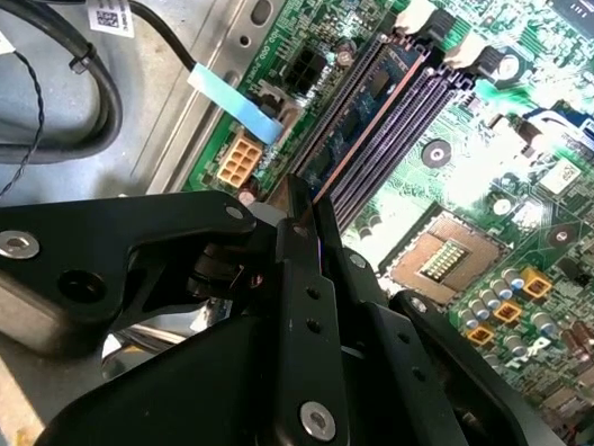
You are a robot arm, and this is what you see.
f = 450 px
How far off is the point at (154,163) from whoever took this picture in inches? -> 7.5
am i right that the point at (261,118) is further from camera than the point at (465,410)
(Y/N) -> Y
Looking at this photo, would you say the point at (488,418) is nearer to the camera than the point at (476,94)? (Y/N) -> Y
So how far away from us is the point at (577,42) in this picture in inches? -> 6.3
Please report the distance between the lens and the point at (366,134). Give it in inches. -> 6.6
